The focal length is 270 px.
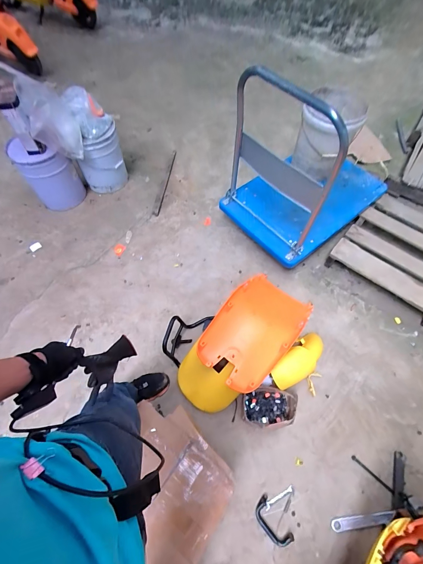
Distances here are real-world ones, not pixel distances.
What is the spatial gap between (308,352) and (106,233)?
49.29 inches

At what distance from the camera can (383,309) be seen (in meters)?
1.394

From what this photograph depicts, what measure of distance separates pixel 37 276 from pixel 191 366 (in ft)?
3.117

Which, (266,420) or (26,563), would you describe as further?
(266,420)

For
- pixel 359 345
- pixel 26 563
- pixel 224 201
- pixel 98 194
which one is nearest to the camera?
pixel 26 563

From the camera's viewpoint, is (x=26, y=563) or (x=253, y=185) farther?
(x=253, y=185)

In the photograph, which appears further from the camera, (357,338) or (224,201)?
(224,201)

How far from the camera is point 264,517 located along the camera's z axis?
996mm

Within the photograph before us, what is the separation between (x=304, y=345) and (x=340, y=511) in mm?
599

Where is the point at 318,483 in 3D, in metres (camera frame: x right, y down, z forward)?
(0.406, 0.763, 1.030)

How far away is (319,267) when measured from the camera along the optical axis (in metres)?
1.505

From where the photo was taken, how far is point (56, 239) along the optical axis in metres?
1.612

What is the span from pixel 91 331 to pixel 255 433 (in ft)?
2.890

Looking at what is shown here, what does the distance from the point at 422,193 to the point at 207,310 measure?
1518 mm

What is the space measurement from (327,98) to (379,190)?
22.96 inches

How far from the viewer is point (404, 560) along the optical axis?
833mm

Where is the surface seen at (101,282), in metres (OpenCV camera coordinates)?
(-0.581, 0.003, 1.446)

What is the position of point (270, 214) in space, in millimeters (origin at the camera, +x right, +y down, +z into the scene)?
(329, -375, 1523)

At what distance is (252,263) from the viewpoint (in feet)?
4.972

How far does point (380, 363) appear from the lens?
1.244 meters

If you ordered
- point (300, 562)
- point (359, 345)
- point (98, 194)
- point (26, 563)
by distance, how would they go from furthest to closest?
1. point (98, 194)
2. point (359, 345)
3. point (300, 562)
4. point (26, 563)

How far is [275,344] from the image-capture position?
1.025m

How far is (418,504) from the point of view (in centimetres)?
99.9
